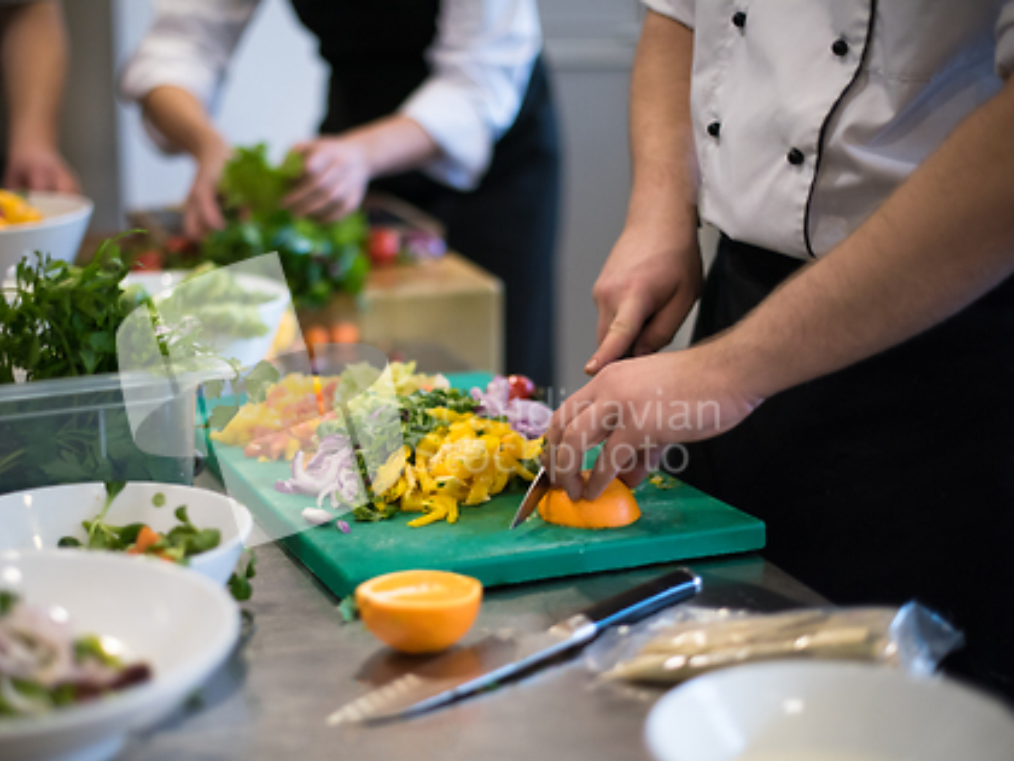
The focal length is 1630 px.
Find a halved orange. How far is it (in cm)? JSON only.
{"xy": [418, 610], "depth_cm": 88.8}
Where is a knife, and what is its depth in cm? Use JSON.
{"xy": [515, 653], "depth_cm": 91.2}
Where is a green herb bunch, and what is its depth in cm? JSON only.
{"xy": [286, 233], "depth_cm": 194.9}
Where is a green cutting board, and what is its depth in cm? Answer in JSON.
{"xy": [488, 530], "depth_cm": 107.0}
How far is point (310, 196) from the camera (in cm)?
194.5
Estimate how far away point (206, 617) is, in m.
0.782
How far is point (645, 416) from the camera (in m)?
1.008
